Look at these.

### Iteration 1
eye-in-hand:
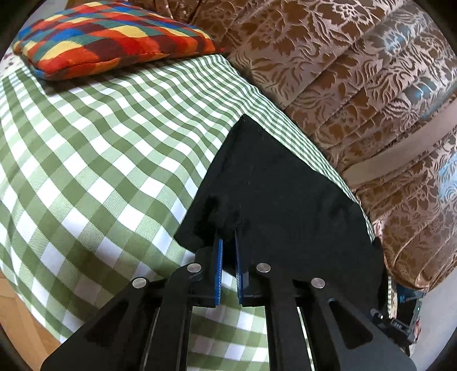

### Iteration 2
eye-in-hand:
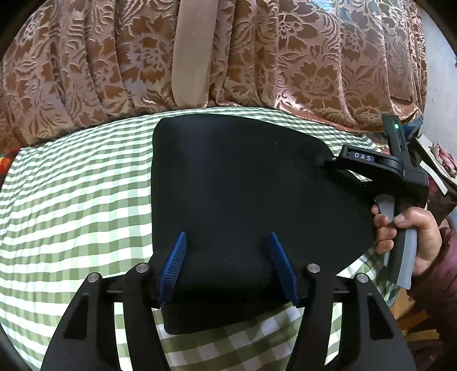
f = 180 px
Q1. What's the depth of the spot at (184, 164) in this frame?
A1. Close to 17.8 cm.

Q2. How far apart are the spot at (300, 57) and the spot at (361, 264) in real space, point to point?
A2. It's about 52.2 cm.

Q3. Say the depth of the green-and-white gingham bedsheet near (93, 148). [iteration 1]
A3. Depth: 10.4 cm.

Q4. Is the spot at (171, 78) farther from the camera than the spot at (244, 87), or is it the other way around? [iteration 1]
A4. It's the spot at (244, 87).

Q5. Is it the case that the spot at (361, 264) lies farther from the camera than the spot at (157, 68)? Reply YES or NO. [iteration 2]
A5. NO

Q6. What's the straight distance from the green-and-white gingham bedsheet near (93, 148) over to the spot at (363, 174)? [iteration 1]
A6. Best guess: 69.5 cm.

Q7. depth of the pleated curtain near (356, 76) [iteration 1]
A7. The camera is 28.7 cm from the pleated curtain near (356, 76).

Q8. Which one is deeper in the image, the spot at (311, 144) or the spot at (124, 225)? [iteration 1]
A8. The spot at (311, 144) sits farther back.

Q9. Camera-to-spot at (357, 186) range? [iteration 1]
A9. I'd estimate 53.1 cm.

